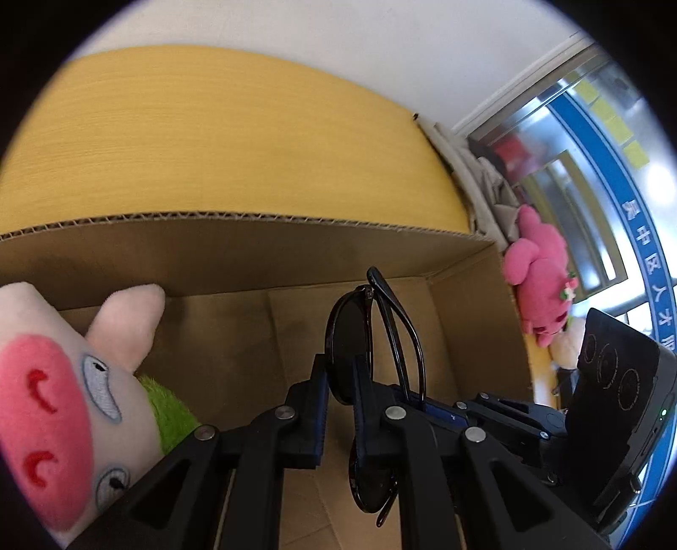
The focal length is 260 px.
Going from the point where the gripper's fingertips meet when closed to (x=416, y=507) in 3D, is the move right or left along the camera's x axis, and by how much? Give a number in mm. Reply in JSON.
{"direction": "right", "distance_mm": 16}

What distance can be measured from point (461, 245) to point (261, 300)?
15.1 centimetres

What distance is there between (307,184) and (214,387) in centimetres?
19.0

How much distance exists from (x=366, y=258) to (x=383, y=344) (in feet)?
0.24

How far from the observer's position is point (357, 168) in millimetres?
282

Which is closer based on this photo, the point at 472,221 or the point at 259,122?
the point at 259,122

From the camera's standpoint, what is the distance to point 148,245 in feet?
0.25

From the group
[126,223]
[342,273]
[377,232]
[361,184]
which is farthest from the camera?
[361,184]

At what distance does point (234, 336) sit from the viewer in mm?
142

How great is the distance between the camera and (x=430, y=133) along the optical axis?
0.47m

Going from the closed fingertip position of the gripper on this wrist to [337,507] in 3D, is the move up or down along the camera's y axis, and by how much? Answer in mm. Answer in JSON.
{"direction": "down", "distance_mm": 109}

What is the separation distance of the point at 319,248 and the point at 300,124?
228 millimetres

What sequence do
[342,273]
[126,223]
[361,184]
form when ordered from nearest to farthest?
[126,223], [342,273], [361,184]

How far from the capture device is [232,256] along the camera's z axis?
0.353 ft

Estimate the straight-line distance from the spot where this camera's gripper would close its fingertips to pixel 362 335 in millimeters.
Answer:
21

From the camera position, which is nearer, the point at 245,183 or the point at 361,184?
the point at 245,183

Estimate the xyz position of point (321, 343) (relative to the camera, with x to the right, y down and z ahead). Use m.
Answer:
(-0.012, 0.034, 0.170)

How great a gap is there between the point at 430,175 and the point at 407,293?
27.4 centimetres

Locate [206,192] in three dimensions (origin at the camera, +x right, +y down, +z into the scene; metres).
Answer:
(-0.102, -0.077, 0.170)

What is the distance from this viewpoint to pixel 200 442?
0.06 meters

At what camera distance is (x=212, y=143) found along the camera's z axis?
0.617 feet

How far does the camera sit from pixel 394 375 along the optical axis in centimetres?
19.2

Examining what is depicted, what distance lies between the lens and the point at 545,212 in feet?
1.84

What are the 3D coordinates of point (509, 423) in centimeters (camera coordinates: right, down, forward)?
(9.8, 7.5, 11.2)

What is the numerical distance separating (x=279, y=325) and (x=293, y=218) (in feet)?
0.27

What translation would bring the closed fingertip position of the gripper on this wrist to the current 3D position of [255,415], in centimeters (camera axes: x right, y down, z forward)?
(-4.7, 3.5, 0.1)

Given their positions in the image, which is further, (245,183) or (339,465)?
(245,183)
